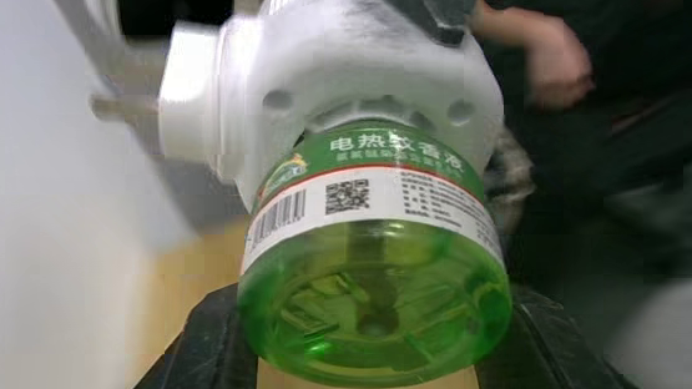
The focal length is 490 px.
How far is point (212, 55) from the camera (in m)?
0.094
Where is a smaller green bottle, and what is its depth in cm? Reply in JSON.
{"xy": [372, 286], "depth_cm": 6.7}
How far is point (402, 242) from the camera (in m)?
0.063
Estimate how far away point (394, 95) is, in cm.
8.5
